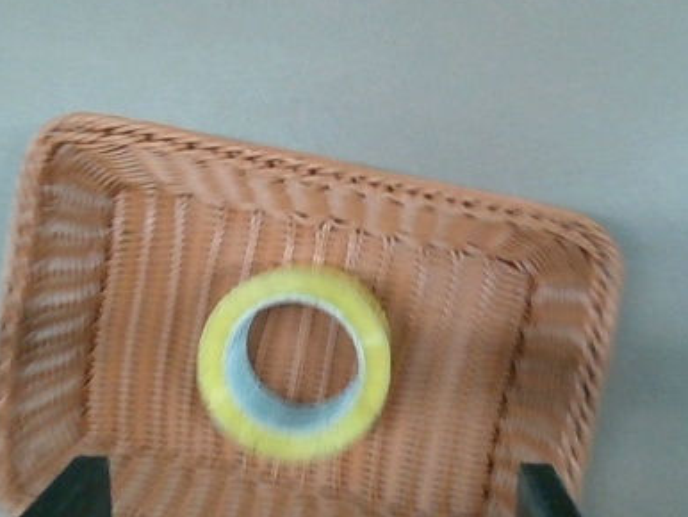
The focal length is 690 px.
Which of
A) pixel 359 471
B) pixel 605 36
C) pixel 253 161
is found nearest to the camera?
pixel 253 161

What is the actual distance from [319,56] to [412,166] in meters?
0.09

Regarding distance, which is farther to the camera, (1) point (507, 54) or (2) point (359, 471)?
(2) point (359, 471)

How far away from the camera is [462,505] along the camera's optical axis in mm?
454

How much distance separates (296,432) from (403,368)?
0.268 ft

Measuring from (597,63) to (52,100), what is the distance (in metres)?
0.35

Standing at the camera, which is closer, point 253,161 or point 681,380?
point 253,161

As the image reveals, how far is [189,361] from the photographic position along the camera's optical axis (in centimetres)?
46.1

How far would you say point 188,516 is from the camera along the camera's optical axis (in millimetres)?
429

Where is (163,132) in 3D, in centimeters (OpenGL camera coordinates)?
(-10.2, 7.1, -39.1)

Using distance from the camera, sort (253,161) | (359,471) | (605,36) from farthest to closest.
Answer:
1. (359,471)
2. (605,36)
3. (253,161)

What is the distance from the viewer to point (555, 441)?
395 millimetres

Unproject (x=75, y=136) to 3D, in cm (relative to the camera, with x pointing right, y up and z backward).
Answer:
(-15.2, 6.9, -39.3)

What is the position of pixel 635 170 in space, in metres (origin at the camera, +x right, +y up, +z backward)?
(0.185, 0.056, -0.431)

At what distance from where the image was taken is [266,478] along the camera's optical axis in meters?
0.46

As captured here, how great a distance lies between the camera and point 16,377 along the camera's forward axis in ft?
1.37

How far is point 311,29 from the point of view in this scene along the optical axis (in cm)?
43.7

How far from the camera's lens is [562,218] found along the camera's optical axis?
377mm

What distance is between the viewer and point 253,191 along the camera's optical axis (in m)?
0.42

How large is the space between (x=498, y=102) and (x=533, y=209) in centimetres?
9.0

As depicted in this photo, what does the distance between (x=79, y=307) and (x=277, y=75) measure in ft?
0.64

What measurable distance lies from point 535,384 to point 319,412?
13.5 cm

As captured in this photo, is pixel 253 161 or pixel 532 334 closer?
pixel 253 161
